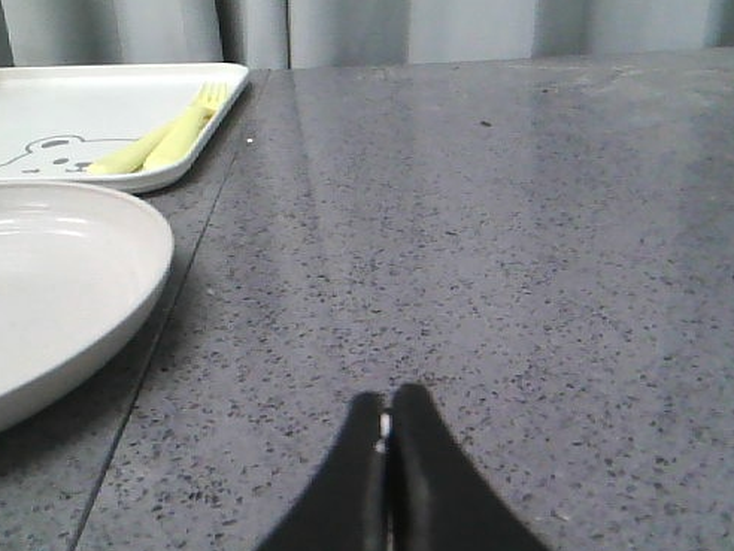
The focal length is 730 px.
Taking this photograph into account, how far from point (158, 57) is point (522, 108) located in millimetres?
350

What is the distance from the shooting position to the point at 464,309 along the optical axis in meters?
0.304

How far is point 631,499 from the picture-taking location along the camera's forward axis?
0.700ft

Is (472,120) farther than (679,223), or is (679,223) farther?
(472,120)

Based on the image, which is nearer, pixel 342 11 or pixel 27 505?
pixel 27 505

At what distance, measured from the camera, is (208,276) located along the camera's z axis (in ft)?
1.105

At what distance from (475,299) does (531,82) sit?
35.7cm

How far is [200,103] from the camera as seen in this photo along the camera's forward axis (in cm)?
53.9

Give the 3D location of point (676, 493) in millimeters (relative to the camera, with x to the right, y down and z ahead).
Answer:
(90, 63, 215)

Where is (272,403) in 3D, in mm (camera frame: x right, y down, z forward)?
(-33, 44, 257)

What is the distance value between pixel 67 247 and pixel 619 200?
0.281m

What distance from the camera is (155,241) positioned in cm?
31.4

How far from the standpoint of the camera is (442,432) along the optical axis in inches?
3.82

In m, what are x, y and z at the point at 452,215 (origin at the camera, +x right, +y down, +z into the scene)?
(0.045, -0.031, 0.384)

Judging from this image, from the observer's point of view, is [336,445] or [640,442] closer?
[336,445]

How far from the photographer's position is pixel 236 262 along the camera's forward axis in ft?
1.143

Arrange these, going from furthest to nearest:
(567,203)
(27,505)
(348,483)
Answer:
1. (567,203)
2. (27,505)
3. (348,483)

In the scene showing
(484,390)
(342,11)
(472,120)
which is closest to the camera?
(484,390)

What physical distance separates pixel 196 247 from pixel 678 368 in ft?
0.738

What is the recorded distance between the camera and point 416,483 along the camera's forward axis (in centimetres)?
8.5

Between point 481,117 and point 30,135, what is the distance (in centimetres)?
31.9

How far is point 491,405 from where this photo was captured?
25.1 cm

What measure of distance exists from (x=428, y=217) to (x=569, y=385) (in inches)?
5.80
